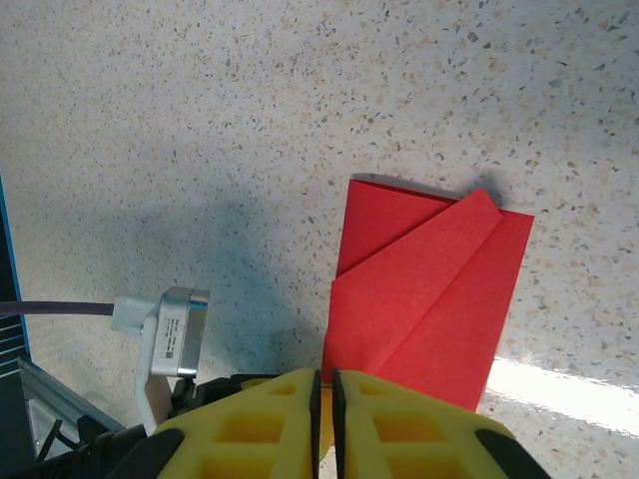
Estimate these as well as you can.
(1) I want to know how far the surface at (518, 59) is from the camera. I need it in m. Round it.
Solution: It's about 0.16 meters away.
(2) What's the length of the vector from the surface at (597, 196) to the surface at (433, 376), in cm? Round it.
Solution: ~11 centimeters
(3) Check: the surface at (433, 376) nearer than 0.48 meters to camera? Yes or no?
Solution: yes
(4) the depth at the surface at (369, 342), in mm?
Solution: 221 millimeters.
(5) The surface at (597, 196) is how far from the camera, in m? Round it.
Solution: The depth is 0.15 meters.
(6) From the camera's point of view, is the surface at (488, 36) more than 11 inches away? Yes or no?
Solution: no
